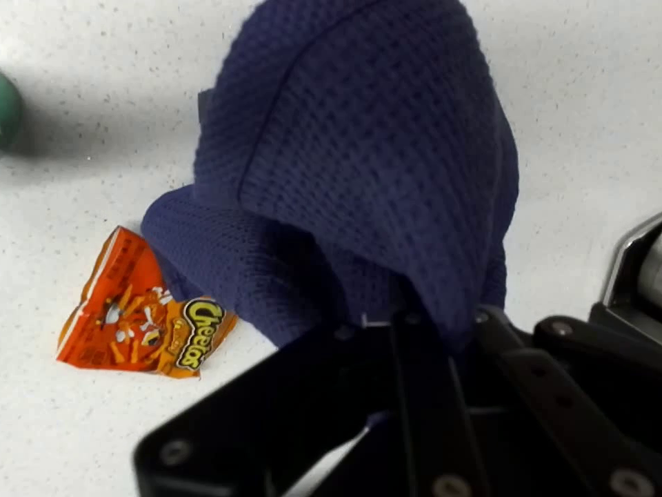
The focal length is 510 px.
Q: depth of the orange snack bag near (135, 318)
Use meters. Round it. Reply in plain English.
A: The camera sees the orange snack bag near (135, 318) at a depth of 0.36 m.
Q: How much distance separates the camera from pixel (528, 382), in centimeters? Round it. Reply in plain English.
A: The depth of pixel (528, 382) is 10 cm.
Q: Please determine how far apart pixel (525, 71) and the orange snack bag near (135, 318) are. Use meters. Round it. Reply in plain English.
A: The straight-line distance between pixel (525, 71) and the orange snack bag near (135, 318) is 0.35 m.
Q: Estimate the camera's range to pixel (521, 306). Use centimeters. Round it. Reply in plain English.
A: The z-distance from the camera to pixel (521, 306) is 53 cm.
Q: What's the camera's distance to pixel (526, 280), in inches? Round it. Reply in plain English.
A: From where the picture was taken, pixel (526, 280) is about 20 in away.
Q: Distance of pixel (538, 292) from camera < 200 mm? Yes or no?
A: no
